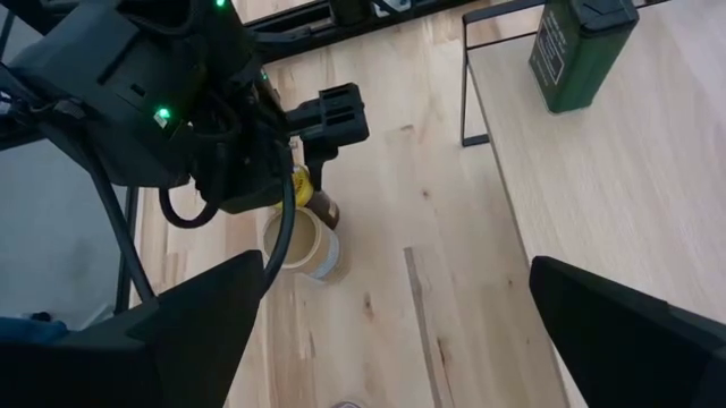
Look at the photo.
<question>If the lid were pushed directly toward the centre of the photo, which way would it move in the image, left or right?</question>
<answer>Left.</answer>
<question>Scanning the gripper left-to-right across the camera view, does it line up with the green-lidded jar before or after crossing where it is now?</question>
<answer>After.</answer>
<question>Would you disagree or agree with calling it a mistake to say the lid is right of the gripper from the camera's view?</question>
<answer>Disagree.</answer>
<question>For the quickest grab of the green-lidded jar, should the gripper parked at the left or right edge of the picture be used?</question>
<answer>Right.</answer>
